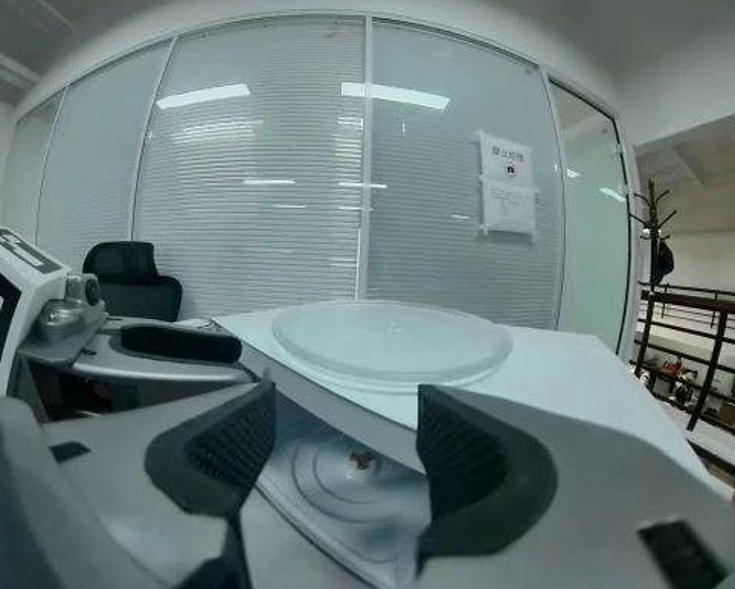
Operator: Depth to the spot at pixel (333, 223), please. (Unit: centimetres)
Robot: The depth is 84.6 centimetres.
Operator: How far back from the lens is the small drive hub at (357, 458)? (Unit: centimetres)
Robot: Looks like 31.7 centimetres.
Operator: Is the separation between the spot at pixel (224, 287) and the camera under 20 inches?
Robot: Nope
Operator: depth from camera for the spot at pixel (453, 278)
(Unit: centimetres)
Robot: The depth is 94.5 centimetres.
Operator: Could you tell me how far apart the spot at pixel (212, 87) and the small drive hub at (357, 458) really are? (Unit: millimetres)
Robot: Straight line: 1408 millimetres.
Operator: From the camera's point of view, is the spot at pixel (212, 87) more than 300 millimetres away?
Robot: Yep
